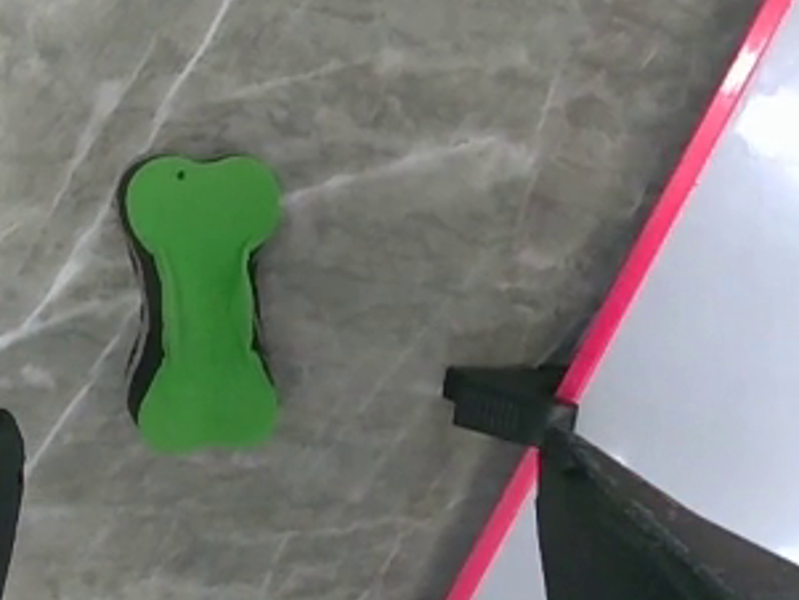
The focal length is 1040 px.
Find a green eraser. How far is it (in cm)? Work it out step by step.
Location: (197, 219)
Edges: (199, 160), (199, 447)
Size in pixels = 447 - 160 = 287 px
Actual size ≈ 7.1 cm
Distance = focal length · actual size / size in pixels = 1040 · 7.1 / 287 = 25.7 cm
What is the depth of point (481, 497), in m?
0.308
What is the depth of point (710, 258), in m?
0.264
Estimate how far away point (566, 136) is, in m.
0.285
